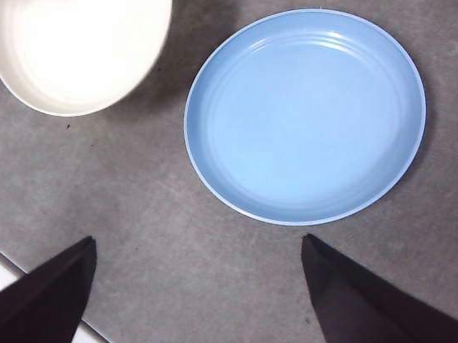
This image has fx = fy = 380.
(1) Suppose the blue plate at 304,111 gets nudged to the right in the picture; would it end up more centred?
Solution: No.
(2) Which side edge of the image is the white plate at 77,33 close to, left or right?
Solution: Left.
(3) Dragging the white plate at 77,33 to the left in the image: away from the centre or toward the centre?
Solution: Away from the centre.
